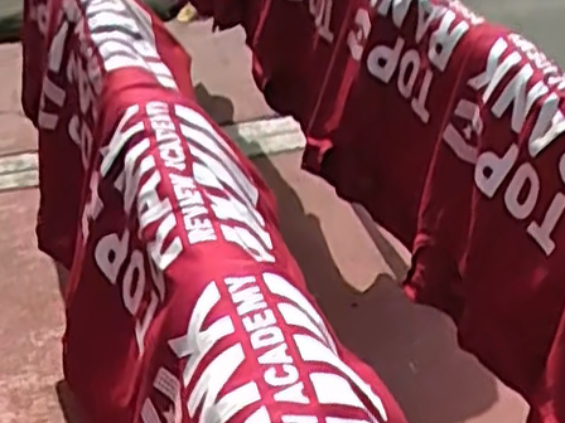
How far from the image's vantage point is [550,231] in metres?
0.912

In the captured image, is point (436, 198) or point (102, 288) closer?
point (102, 288)

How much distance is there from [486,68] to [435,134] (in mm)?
126

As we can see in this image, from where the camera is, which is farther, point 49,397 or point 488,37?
point 49,397

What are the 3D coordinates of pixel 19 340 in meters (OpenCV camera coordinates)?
(-0.473, 0.233, 1.506)

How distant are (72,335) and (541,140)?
21.55 inches

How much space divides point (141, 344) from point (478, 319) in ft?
1.455

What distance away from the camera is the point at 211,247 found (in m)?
0.702

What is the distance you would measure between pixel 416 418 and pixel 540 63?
2.281 feet

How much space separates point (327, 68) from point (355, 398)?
82.1 cm

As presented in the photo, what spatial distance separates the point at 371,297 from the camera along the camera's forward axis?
5.446 feet

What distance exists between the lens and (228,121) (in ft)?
7.646

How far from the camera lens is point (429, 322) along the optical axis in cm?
153.8

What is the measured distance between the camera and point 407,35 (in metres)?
1.128

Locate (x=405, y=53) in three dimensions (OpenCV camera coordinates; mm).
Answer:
(167, -215, 1141)

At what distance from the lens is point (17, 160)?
2016 mm

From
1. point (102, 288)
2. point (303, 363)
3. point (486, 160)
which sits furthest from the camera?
point (486, 160)

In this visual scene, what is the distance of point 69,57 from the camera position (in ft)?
3.463

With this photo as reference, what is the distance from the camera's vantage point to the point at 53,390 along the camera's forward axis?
54.22 inches

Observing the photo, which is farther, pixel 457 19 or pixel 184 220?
pixel 457 19

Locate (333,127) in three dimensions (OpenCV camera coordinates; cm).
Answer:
(7.9, -12.9, 129.1)

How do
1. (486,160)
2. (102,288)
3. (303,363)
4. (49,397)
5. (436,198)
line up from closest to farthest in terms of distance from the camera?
(303,363)
(102,288)
(486,160)
(436,198)
(49,397)

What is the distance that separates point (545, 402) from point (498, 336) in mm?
122
